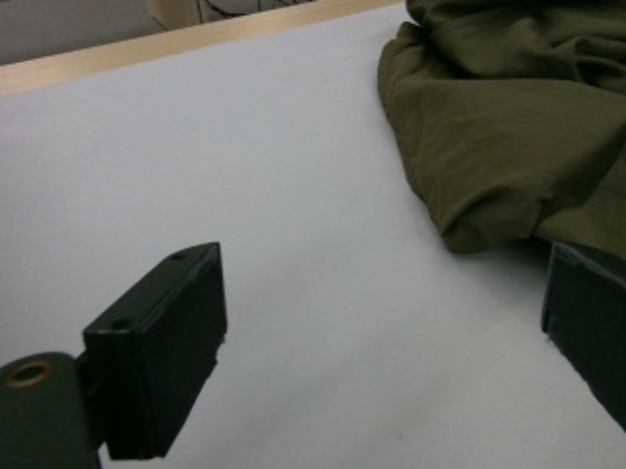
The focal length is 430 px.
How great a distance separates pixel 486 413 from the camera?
0.580ft

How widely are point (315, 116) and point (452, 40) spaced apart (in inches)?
4.56

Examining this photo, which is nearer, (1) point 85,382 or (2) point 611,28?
(1) point 85,382

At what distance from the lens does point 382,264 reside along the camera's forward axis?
0.230 m

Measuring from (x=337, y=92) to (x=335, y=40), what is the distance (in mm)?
98

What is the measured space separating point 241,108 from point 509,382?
26.2 centimetres

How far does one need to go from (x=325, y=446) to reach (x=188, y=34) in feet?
1.411

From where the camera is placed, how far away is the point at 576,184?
0.208 metres

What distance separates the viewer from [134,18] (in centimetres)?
199.4

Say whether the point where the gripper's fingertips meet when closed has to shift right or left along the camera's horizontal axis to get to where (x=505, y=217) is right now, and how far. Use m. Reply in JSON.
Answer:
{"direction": "right", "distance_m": 0.078}

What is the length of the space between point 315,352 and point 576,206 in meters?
0.155

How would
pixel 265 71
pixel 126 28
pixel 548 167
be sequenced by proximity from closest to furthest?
1. pixel 548 167
2. pixel 265 71
3. pixel 126 28

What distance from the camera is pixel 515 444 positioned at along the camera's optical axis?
16.8 centimetres

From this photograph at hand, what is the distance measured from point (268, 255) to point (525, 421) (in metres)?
0.148

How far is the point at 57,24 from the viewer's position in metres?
1.941

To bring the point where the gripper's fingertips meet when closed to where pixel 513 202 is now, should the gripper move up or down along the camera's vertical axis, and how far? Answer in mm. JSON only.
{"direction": "up", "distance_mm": 24}

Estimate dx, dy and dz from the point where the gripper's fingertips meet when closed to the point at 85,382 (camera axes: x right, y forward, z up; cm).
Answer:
(-5.5, -4.3, -1.5)

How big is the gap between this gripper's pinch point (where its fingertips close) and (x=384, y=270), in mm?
118

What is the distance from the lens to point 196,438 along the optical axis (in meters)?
0.174

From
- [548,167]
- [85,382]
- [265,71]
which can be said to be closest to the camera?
[85,382]

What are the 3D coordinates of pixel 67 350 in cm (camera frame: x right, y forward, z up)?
(-10.9, 20.0, -5.2)

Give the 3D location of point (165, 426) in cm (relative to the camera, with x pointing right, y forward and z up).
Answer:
(-2.5, 7.4, -3.3)

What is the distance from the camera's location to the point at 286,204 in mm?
262

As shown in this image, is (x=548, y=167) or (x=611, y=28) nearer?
(x=548, y=167)

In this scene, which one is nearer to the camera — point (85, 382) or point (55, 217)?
point (85, 382)

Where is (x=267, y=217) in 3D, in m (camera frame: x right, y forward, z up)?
(-0.026, 0.254, 0.010)

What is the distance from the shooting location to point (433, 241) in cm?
24.1
